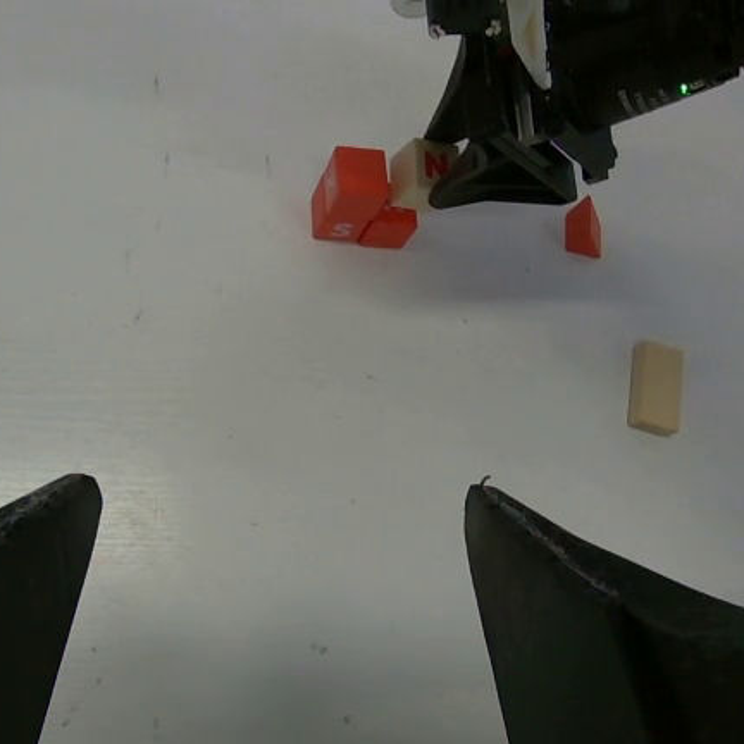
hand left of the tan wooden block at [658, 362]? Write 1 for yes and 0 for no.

1

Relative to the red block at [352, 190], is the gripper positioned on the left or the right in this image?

left

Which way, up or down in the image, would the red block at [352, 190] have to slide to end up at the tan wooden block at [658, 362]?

down

